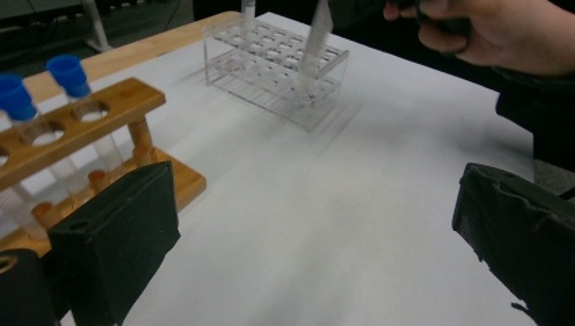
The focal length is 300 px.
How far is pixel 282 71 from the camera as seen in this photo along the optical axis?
0.31m

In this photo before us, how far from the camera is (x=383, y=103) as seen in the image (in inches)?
15.94

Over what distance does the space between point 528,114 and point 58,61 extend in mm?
413

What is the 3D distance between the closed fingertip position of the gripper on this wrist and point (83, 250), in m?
0.08

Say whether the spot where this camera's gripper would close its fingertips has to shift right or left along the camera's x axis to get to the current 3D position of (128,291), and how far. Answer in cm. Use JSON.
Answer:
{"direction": "left", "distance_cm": 4.5}

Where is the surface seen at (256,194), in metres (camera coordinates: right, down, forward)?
(-0.028, 0.028, 0.268)

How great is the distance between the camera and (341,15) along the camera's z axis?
0.22 metres

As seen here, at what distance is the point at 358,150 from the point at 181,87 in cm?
23.5

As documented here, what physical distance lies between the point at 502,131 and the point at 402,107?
0.14 metres

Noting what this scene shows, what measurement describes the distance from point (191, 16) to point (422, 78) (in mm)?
2082

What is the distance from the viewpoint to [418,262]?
238 mm

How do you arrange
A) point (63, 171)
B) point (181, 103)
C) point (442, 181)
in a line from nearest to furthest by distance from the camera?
point (63, 171) < point (442, 181) < point (181, 103)

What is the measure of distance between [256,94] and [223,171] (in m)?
0.14

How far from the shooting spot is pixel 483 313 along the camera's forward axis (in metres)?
0.21

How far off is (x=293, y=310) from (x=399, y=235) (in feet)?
0.37

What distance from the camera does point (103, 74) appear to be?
411mm

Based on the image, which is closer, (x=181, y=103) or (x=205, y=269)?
(x=205, y=269)

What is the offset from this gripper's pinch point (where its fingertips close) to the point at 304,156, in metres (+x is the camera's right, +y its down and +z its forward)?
(0.008, -0.015, 0.198)

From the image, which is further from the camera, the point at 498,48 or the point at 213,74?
the point at 213,74

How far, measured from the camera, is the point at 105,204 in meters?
0.06

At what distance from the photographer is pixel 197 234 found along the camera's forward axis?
0.23 metres

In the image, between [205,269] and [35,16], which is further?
[35,16]

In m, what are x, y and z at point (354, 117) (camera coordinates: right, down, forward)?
(0.085, -0.058, 0.374)

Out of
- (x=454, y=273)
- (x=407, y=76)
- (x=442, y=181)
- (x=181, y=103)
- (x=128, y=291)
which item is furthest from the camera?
(x=407, y=76)

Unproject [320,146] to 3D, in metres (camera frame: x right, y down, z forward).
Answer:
(0.037, -0.019, 0.326)

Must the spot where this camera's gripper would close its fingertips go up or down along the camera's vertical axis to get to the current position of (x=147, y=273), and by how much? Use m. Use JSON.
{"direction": "down", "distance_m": 0.020}

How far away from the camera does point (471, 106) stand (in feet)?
1.41
